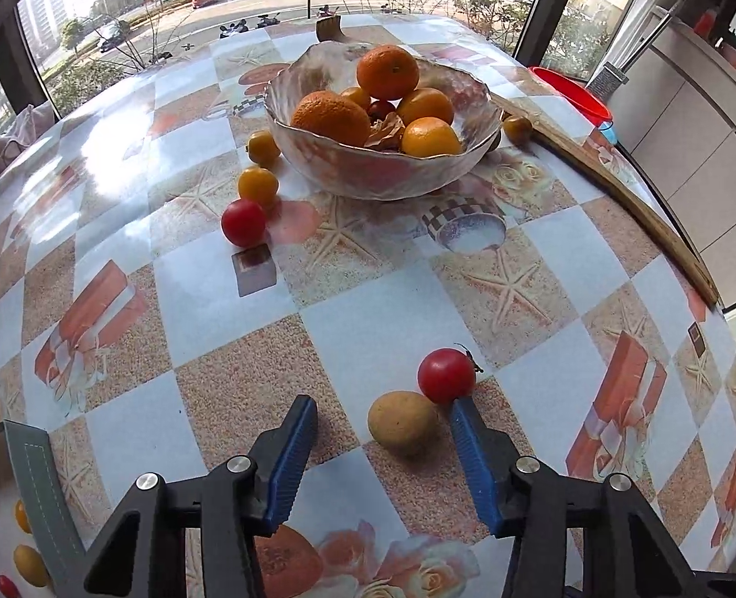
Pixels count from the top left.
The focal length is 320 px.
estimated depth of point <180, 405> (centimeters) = 12.1
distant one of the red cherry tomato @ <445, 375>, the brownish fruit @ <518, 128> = brownish fruit
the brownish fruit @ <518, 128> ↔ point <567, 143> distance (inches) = 2.0
